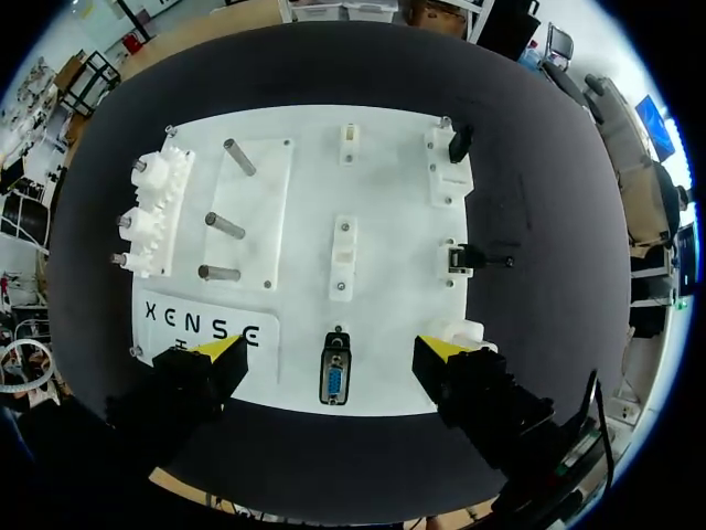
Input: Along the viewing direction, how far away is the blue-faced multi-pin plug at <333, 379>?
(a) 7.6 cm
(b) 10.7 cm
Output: (b) 10.7 cm
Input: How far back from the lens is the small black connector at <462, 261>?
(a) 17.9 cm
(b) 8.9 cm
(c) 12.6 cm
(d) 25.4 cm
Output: (c) 12.6 cm
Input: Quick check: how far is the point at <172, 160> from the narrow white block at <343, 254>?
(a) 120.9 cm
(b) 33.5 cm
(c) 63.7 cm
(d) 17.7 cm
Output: (d) 17.7 cm
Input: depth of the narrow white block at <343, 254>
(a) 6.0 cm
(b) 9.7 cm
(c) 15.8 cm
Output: (c) 15.8 cm
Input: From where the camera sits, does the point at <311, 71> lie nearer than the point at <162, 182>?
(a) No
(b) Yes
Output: (a) No
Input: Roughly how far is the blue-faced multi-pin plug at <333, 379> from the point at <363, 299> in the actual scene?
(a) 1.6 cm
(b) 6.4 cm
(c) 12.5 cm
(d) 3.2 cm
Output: (b) 6.4 cm
